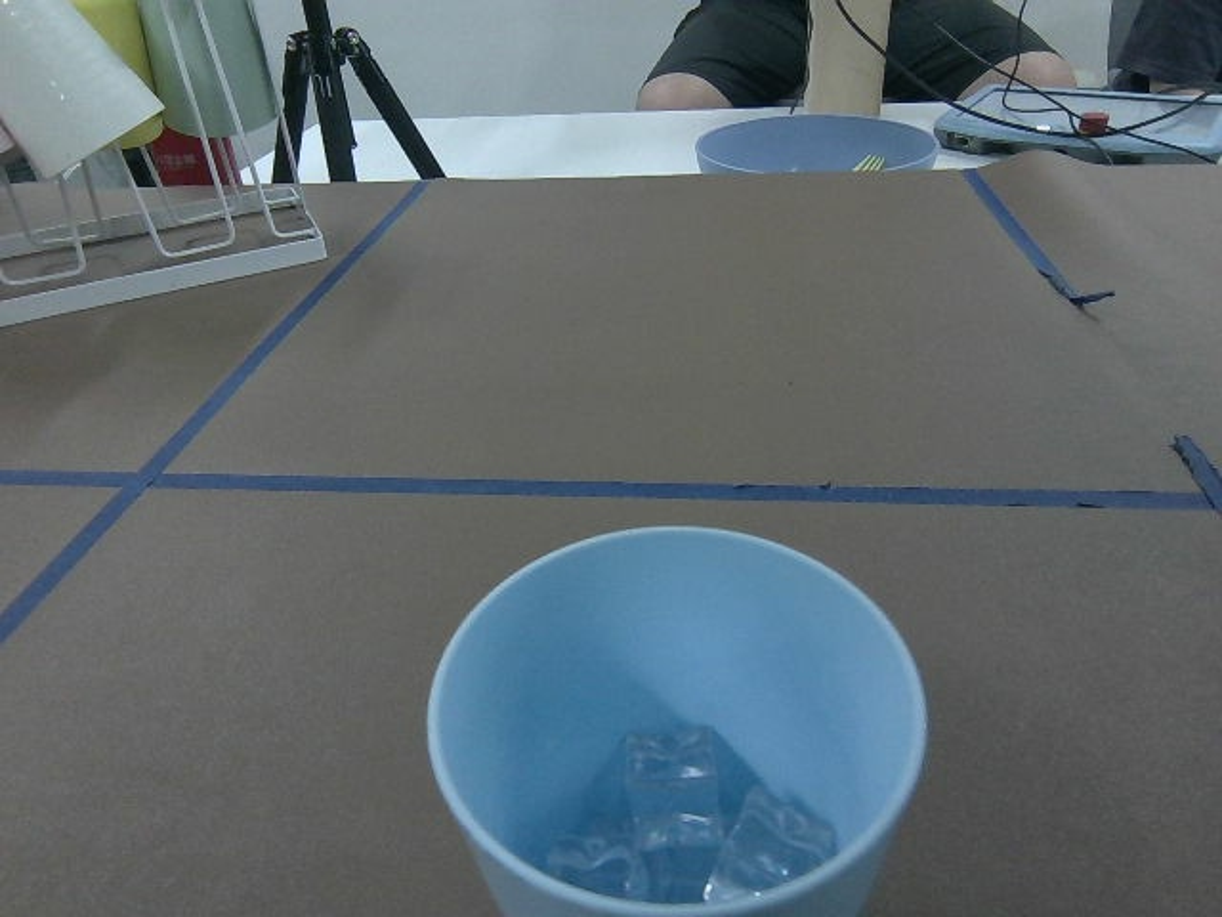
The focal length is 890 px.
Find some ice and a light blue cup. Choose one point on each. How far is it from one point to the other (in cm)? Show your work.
Ice: at (778, 841), depth ≈ 17.2 cm
Light blue cup: at (642, 629), depth ≈ 18.4 cm
Difference across the image ≈ 4.6 cm
Depth difference = 18.4 - 17.2 = 1.2 cm
Straight-line distance = √(difference across the image² + depth difference²) = √(4.6² + 1.2²) = 4.8 cm
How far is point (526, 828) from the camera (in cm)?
17.1
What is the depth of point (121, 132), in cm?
46.3
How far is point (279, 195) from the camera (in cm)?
63.3
